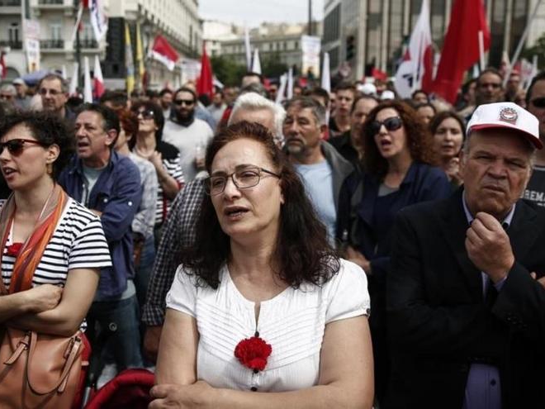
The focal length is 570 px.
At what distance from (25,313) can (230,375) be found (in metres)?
1.11

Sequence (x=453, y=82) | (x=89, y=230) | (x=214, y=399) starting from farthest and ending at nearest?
(x=453, y=82) → (x=89, y=230) → (x=214, y=399)

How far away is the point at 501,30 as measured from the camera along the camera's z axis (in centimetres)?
6257

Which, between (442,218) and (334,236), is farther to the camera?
(334,236)

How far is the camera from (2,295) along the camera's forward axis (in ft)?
8.36

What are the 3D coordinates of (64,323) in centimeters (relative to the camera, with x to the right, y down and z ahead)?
(-92, 53, 254)

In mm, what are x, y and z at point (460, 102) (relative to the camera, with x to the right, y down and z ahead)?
(3556, -1939, 10925)

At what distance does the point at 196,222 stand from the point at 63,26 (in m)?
58.7

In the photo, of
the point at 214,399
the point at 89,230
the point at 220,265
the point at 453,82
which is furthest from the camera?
the point at 453,82

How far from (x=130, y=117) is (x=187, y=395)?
3.38 m

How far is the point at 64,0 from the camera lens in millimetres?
54120

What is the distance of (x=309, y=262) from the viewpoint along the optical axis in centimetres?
207

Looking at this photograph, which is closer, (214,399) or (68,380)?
(214,399)

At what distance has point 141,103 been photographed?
18.2 feet

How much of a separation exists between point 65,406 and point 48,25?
59180 millimetres

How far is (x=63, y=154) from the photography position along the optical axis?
120 inches

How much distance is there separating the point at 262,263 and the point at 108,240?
67.7 inches

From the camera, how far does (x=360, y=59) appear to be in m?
65.9

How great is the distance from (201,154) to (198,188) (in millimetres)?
2964

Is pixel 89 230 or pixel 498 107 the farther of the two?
pixel 89 230

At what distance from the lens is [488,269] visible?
2070mm

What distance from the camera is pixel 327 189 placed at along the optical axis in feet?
12.4

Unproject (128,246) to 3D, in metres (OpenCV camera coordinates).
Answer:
(-0.94, 0.27, 3.72)
